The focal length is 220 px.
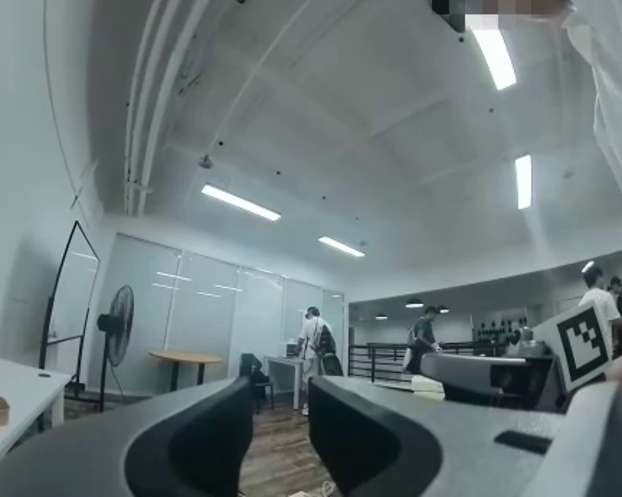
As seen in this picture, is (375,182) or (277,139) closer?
(277,139)

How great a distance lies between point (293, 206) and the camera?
4896 mm

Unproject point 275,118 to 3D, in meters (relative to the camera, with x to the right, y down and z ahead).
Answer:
(-0.467, -1.891, 2.910)

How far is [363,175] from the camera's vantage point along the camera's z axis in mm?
4066

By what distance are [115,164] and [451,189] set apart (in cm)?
619.0

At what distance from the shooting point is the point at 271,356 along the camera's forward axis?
401.8 cm

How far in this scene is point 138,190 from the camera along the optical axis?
2.550 metres

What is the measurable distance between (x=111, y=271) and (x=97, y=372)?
1590mm

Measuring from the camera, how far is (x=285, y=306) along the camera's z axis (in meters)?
4.755

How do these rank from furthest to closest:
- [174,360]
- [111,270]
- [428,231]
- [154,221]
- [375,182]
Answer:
[428,231] > [375,182] > [154,221] > [111,270] > [174,360]

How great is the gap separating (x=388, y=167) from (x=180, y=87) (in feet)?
11.278

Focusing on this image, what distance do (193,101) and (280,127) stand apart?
4.208 ft

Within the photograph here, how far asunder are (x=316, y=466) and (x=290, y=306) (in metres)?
3.558

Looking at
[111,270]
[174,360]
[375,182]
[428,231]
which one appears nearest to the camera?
[174,360]

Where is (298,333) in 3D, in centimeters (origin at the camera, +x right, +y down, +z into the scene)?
(-25.8, 195.8, 474.0)

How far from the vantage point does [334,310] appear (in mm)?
5860

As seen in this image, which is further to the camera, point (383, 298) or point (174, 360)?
point (383, 298)

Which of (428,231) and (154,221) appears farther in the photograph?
(428,231)

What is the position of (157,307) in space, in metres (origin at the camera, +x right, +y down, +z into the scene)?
(-2.496, 0.933, 2.922)

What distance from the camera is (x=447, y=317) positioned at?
17.265ft

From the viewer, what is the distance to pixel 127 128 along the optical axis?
4.993ft

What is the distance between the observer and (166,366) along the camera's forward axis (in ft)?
8.732

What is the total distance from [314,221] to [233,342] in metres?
3.492
